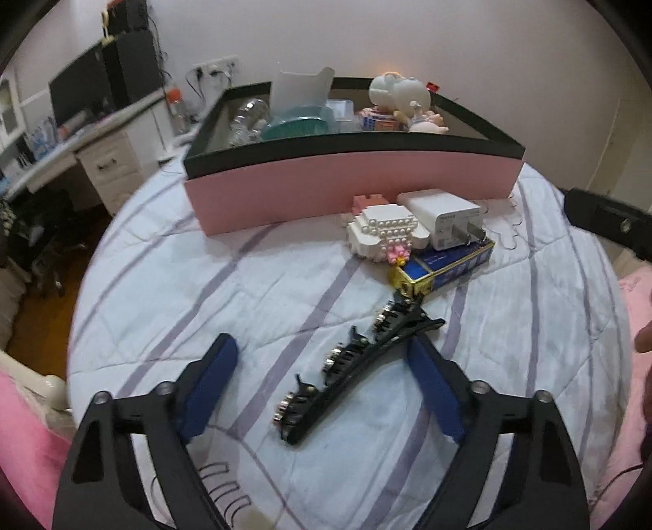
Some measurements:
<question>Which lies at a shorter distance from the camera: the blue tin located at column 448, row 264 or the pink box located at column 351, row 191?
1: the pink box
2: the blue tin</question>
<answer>2</answer>
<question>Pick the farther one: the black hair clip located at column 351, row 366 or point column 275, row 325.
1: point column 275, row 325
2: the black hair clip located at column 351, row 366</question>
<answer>1</answer>
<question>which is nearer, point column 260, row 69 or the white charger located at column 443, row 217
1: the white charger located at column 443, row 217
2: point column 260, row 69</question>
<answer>1</answer>
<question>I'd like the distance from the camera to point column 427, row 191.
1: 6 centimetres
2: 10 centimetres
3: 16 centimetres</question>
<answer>3</answer>
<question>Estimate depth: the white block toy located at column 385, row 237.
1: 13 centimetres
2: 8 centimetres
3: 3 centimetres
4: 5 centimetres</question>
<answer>1</answer>
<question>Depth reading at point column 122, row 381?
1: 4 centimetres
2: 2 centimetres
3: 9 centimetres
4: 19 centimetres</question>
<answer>3</answer>
